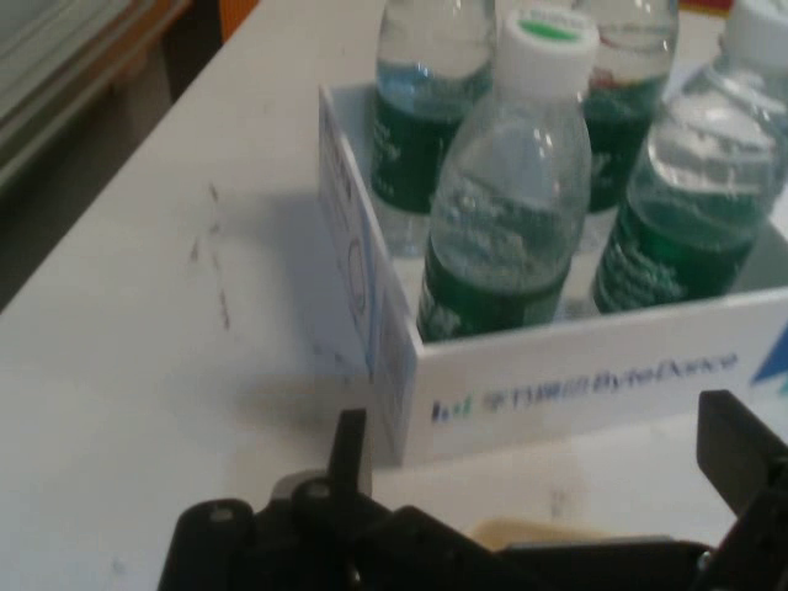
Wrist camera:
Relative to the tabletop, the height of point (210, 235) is 0 inches.
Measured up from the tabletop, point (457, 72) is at 5 inches.
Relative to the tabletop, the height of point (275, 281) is 0 inches.
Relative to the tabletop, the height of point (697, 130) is 6 inches.
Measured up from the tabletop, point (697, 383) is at 1 inch.
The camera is 12 inches above the tabletop.
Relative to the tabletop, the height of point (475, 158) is 6 inches.
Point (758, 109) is 6 inches above the tabletop.
